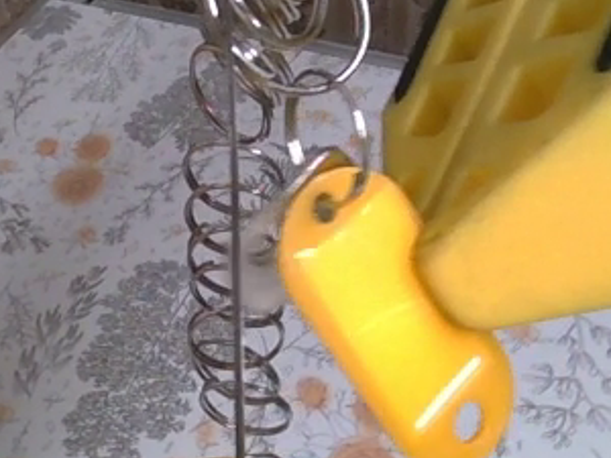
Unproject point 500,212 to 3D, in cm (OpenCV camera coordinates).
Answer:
(2.5, -0.2, 10.5)

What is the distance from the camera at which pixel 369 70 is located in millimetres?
680

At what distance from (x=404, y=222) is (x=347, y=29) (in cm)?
65.5

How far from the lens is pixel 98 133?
2.089 feet

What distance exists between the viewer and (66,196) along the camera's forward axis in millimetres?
592

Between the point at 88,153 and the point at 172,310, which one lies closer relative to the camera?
the point at 172,310

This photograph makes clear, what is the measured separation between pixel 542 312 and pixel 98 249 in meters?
0.482

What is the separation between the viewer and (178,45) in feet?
2.333

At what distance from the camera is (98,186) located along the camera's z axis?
1.961 feet

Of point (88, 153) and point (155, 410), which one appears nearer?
point (155, 410)

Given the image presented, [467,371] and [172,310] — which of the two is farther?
[172,310]

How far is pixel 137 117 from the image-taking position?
0.649 meters

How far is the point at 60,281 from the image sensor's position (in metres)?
0.539

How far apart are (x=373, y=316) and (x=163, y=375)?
0.402 m

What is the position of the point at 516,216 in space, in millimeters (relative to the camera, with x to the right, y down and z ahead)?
(27, -2, 105)

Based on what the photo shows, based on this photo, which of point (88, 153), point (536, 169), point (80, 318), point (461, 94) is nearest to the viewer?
point (536, 169)

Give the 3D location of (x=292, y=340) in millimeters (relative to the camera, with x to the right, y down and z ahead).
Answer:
(-9, 70, 505)

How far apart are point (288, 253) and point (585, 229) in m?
0.038

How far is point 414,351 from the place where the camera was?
0.110 meters

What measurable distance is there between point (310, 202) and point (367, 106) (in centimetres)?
55.3

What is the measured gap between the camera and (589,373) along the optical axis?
0.487 metres

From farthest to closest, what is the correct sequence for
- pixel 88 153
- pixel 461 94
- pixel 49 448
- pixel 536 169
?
pixel 88 153 > pixel 49 448 > pixel 461 94 > pixel 536 169
